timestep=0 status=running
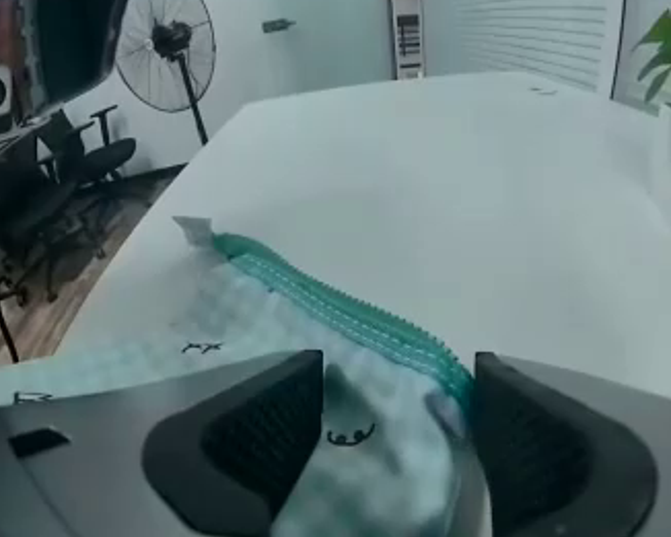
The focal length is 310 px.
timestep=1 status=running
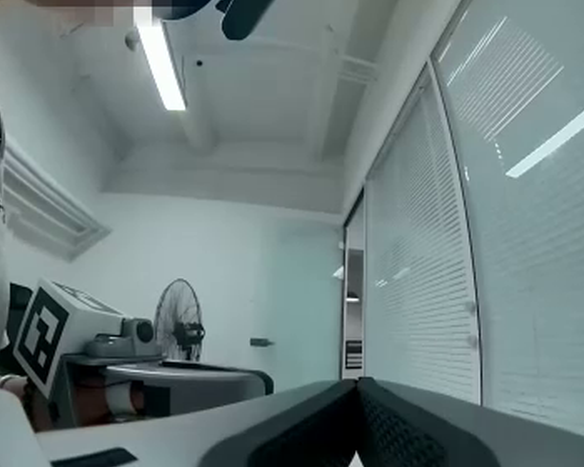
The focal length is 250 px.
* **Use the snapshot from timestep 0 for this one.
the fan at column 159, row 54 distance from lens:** 133.6 centimeters.
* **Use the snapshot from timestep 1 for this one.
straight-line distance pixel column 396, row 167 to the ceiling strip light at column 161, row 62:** 180.0 centimeters.
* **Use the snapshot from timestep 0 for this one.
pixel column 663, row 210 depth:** 12.8 centimeters.
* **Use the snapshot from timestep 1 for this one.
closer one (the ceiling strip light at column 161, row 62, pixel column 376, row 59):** The ceiling strip light at column 161, row 62.
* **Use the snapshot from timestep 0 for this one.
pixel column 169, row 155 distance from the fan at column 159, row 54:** 116.1 centimeters.
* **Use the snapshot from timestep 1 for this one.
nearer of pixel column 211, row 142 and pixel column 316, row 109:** Pixel column 316, row 109.
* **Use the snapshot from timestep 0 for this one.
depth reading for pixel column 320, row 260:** 17.0 centimeters.
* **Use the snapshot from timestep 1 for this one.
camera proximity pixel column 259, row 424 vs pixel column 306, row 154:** Pixel column 259, row 424.
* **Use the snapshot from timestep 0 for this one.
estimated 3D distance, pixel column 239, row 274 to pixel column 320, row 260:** 4.2 centimeters.
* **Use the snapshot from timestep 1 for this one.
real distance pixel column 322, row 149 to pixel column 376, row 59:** 124.2 centimeters.
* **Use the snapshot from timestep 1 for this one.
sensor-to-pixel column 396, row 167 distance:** 134.9 centimeters.
